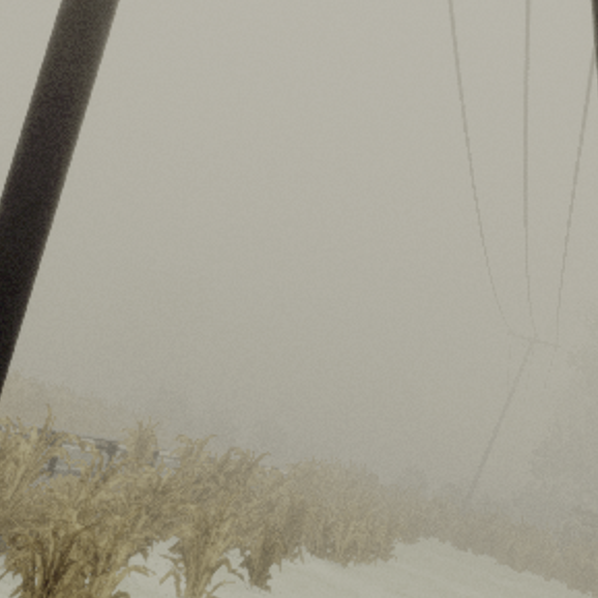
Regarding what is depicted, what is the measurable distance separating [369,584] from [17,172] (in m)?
15.3

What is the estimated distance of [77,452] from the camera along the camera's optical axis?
17.0 m

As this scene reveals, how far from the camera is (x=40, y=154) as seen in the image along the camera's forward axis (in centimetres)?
325

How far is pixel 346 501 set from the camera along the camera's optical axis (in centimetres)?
1964

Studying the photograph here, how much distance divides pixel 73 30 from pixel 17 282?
4.08 ft

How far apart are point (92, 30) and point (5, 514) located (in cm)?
651

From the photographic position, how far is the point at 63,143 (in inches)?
131

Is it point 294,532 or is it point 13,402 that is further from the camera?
point 13,402

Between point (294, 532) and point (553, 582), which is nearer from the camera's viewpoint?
point (294, 532)

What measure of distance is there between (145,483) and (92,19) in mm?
7320

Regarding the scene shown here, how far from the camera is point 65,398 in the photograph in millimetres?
28767

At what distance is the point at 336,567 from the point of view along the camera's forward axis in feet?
46.8

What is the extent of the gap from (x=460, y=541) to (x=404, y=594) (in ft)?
37.9

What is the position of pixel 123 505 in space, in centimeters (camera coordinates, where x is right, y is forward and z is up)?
(-244, 862, -287)

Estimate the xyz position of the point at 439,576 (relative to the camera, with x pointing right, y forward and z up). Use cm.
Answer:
(462, 2124, -921)

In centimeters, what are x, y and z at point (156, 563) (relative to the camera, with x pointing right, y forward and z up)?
(-241, 1043, -449)

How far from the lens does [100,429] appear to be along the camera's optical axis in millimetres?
29740
